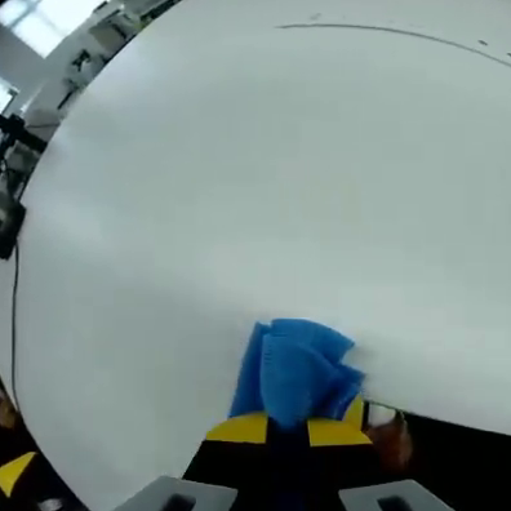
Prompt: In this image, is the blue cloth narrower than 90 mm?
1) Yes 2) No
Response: 1)

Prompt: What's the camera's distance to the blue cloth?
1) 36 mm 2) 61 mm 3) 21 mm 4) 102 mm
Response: 4)

